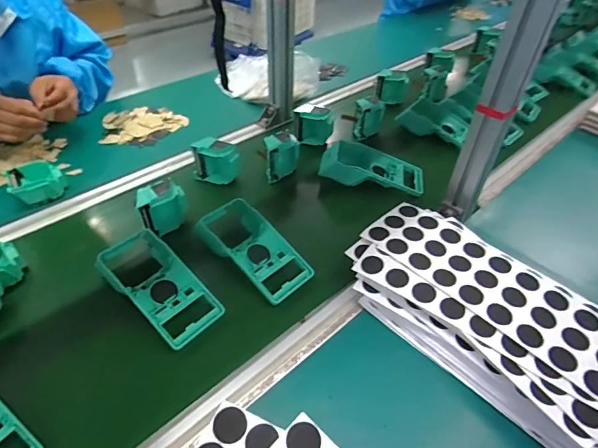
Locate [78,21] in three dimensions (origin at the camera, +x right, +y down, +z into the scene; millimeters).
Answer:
(-497, -456, 928)

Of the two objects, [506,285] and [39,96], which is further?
[39,96]

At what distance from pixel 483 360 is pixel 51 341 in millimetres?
539

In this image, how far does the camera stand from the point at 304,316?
56.0 cm

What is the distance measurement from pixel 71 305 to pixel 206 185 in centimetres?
30.1

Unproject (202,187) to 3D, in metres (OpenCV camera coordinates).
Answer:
(-0.178, -0.067, 0.759)

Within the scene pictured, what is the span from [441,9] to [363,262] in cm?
150.8

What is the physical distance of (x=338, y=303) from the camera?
56.4 cm

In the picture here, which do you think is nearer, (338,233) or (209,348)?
(209,348)

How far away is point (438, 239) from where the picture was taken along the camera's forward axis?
0.581 m

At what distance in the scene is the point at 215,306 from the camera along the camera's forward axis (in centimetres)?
54.8

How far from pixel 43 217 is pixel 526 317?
2.392 ft

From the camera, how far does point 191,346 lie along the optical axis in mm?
542

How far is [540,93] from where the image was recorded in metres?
1.058

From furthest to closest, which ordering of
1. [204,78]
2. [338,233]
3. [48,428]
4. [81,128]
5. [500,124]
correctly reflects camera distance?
[204,78] > [81,128] > [338,233] > [500,124] > [48,428]

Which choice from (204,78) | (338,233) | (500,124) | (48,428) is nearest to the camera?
(48,428)

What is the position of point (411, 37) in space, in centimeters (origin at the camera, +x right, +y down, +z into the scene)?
(45.2, -75.2, 164.4)

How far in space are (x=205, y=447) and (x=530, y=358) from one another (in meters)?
0.359

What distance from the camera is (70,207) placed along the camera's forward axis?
2.293 feet

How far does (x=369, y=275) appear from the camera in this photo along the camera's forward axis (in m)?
0.542

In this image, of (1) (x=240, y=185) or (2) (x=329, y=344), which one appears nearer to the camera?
(2) (x=329, y=344)

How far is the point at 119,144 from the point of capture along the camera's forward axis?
83.9 cm

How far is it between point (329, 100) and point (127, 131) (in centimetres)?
48.5
